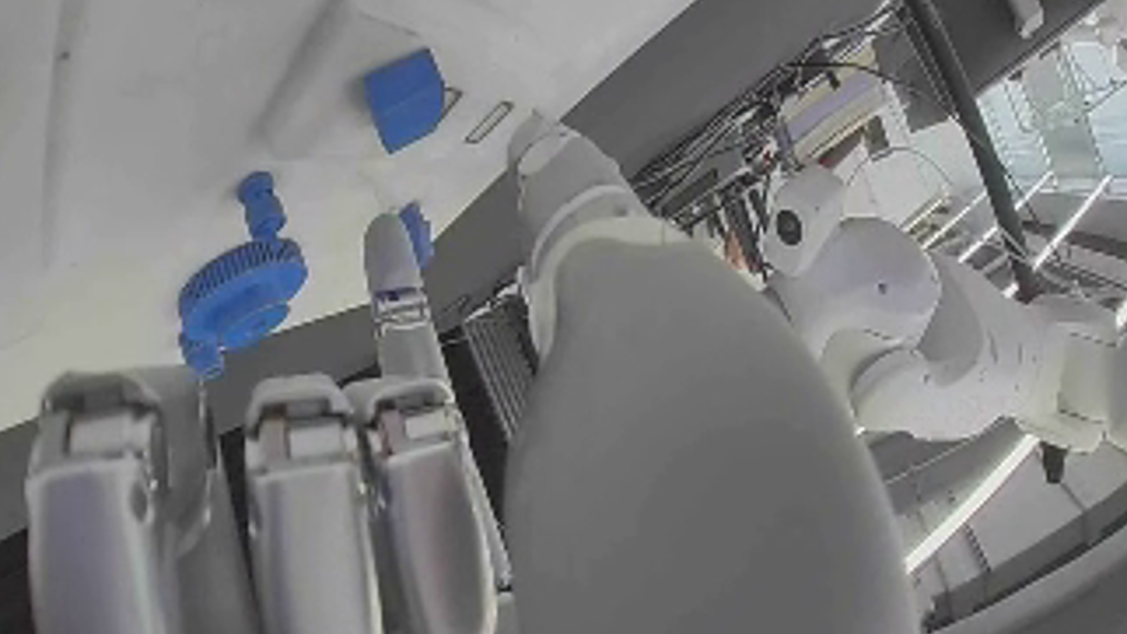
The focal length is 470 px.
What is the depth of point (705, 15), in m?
0.241
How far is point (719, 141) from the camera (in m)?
0.530
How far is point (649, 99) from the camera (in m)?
0.328
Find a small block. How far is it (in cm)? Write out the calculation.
Pixel: (400, 99)
Endpoints: (369, 118), (441, 82)
Size in the image = √((441 - 369)² + (118 - 82)²) = 80 px
True size ≈ 2.3 cm
Distance = focal length × true size / size in the image = 470 × 2.3 / 80 = 13.5 cm
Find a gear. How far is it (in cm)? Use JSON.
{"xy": [229, 317], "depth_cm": 18.1}
